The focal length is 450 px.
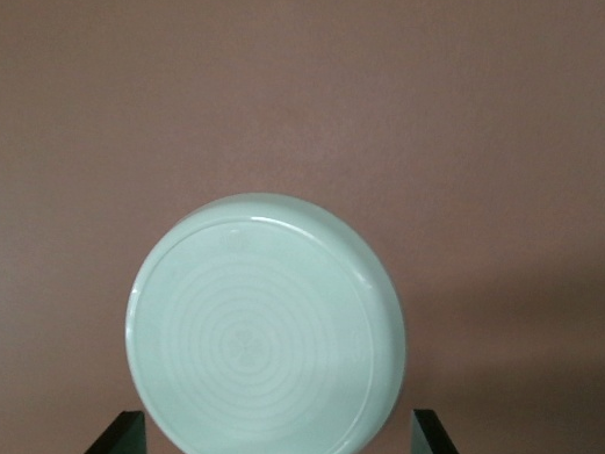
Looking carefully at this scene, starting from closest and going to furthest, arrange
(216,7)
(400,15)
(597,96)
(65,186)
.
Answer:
(597,96) → (400,15) → (216,7) → (65,186)

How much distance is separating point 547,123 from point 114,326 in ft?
0.981

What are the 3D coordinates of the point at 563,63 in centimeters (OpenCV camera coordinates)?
(13.4, -8.4, 23.2)

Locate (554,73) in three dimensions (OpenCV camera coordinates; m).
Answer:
(0.130, -0.079, 0.234)

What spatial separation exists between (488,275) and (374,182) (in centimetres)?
8.2

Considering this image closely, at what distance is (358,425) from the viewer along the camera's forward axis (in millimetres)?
247

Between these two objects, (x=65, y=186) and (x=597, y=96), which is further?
(x=65, y=186)

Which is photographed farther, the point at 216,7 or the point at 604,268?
the point at 216,7

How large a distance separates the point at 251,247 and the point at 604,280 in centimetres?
18.9

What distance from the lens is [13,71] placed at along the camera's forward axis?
1.088 ft

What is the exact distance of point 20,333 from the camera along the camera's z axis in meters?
0.337

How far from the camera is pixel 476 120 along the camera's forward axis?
245 millimetres

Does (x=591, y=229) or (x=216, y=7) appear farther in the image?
(x=216, y=7)

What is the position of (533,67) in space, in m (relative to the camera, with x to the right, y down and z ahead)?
(0.121, -0.083, 0.236)

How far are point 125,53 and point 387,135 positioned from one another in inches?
7.21

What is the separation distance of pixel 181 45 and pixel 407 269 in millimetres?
200

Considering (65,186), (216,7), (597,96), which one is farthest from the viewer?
(65,186)

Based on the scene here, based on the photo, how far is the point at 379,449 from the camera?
0.264 m

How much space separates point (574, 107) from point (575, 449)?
18.2 centimetres

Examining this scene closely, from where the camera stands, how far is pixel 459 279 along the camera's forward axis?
249 millimetres

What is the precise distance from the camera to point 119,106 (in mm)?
308

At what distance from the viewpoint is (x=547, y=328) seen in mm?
237

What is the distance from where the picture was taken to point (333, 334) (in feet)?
0.816
